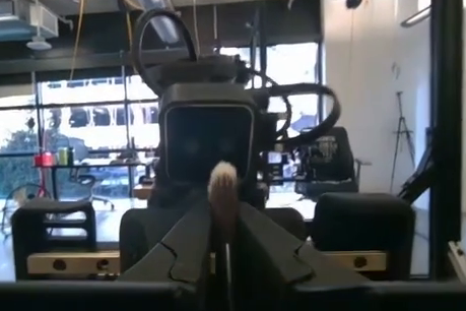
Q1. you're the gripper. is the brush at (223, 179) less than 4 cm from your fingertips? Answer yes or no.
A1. Yes.

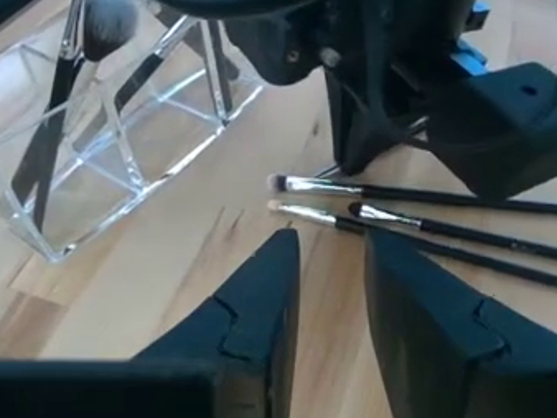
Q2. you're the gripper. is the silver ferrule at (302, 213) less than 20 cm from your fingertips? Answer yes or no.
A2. Yes.

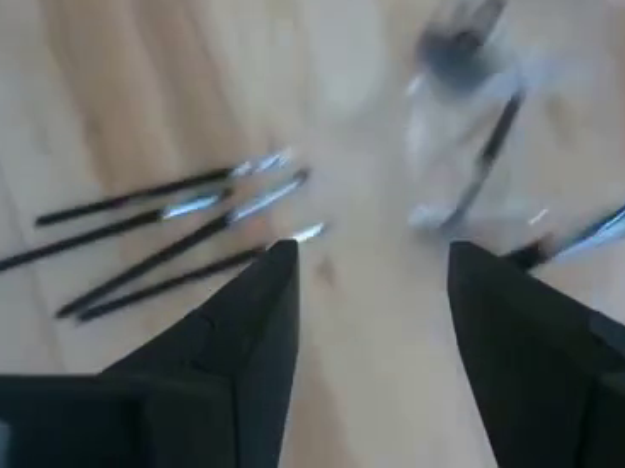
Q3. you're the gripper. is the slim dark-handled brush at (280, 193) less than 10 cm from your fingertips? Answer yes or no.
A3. No.

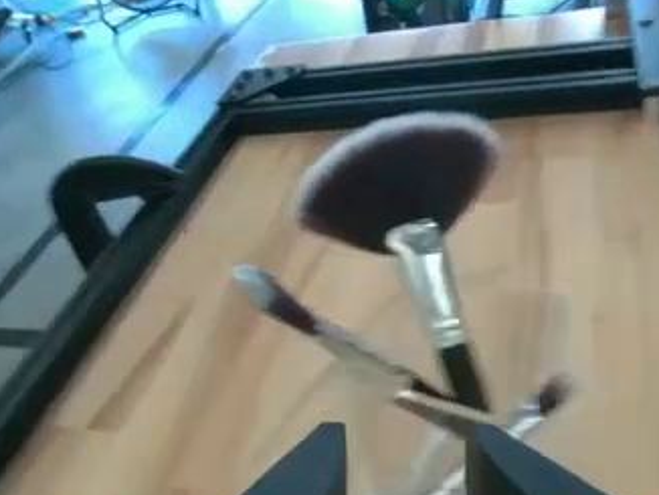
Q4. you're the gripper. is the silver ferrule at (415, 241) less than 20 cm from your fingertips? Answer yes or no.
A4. Yes.

